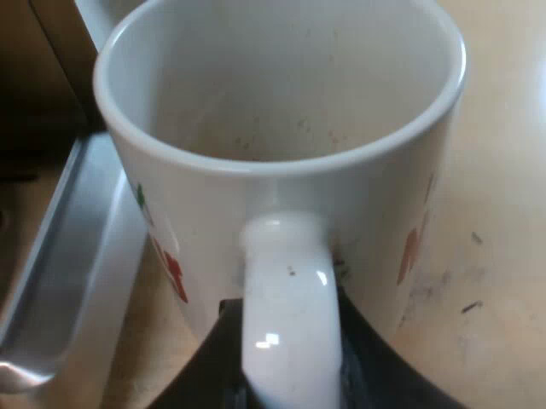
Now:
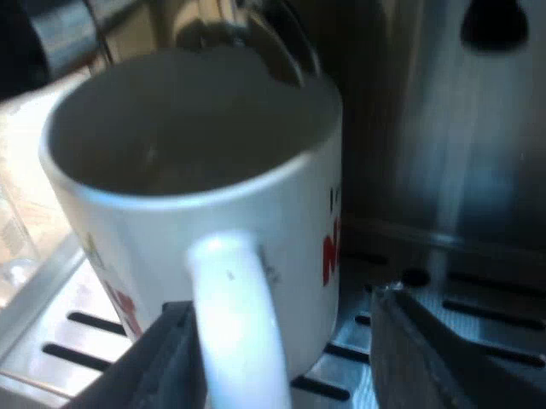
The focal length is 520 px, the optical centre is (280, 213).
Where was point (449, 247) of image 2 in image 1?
out of view
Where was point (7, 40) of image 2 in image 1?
out of view
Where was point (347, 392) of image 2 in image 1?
out of view
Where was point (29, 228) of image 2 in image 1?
out of view
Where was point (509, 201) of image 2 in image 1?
out of view
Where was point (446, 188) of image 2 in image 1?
out of view
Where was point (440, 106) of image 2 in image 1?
out of view
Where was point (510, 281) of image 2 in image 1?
out of view
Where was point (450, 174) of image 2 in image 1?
out of view
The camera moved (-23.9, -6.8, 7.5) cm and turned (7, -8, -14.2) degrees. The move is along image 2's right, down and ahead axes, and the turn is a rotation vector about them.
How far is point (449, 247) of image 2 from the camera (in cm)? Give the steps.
In image 1: out of view, so can't triangulate
Depth by eye ≈ 22.7 cm
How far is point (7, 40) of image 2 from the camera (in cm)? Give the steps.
In image 1: out of view, so can't triangulate
Depth by eye ≈ 8.9 cm
